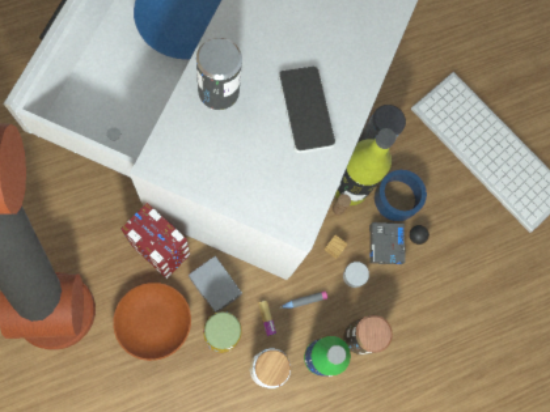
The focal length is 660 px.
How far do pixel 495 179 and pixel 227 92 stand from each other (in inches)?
26.20

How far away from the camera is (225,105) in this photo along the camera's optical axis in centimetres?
104.2

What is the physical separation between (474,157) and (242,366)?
2.102ft

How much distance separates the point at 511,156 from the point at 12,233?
1.003 m

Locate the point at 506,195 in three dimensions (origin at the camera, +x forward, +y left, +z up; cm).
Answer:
(137.1, -48.0, 2.2)

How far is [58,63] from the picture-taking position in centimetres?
113.1

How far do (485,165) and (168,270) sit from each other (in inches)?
27.09

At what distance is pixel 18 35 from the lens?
138.2 centimetres

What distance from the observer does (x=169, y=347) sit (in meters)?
1.237

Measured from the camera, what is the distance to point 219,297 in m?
1.237

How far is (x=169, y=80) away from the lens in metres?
1.214

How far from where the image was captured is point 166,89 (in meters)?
1.210

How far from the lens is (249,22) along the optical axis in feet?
3.621

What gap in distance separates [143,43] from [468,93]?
68.9 cm

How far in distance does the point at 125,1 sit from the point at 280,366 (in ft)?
2.382

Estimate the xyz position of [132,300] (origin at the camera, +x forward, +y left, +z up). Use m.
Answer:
(1.252, 0.266, -0.177)

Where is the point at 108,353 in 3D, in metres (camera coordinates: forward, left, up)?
(1.242, 0.310, -0.274)

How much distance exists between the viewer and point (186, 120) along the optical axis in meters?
1.051
